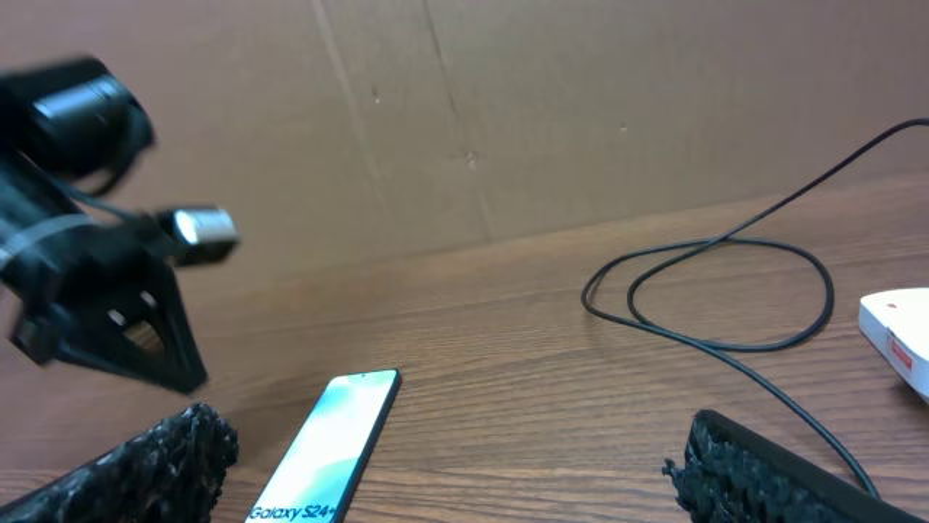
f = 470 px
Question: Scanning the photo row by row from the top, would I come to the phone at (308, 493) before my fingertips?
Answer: no

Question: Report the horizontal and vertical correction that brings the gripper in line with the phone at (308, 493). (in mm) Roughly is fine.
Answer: 109 mm to the left and 217 mm down

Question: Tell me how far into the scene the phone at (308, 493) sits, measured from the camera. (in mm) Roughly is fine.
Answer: 331 mm

